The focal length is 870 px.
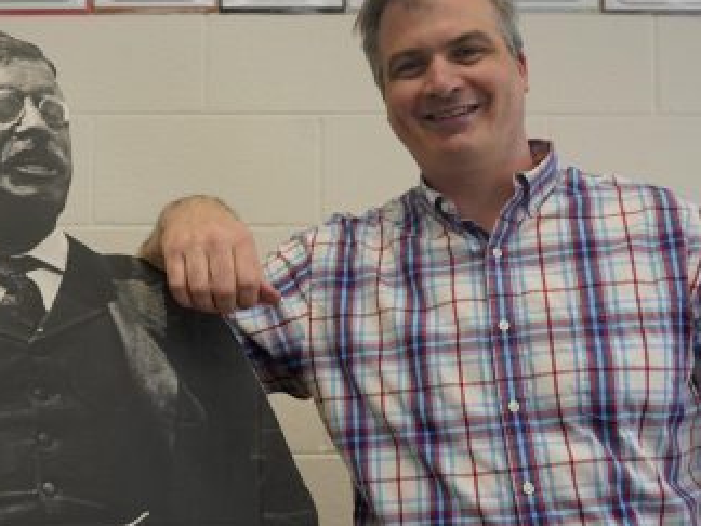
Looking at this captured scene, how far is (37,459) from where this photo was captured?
3.08 feet

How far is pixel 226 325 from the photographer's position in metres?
1.04

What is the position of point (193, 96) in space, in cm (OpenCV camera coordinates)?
(-30, -32, 166)

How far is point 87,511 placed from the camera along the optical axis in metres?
0.94

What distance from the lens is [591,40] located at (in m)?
1.75

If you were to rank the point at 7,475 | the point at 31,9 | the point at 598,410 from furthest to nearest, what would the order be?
the point at 31,9 > the point at 598,410 > the point at 7,475

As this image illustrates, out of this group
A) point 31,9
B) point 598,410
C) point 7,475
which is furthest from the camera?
point 31,9

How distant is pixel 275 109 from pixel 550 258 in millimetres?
727

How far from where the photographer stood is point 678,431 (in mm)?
1135

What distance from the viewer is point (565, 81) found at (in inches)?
68.4

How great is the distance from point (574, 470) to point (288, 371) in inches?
14.9

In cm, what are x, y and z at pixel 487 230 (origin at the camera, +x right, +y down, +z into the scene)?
(18, -4, 119)

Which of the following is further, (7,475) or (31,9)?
(31,9)

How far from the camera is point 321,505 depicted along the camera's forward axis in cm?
167

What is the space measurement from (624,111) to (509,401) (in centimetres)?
88

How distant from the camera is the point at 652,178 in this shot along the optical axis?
1.75 metres

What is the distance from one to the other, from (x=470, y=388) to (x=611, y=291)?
0.22 meters

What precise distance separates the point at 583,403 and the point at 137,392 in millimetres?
539

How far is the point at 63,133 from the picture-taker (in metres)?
1.14

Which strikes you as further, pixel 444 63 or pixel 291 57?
pixel 291 57

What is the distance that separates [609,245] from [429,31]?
0.36 meters

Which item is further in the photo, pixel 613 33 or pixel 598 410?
pixel 613 33

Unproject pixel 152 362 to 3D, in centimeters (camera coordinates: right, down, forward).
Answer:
(-23, 12, 100)
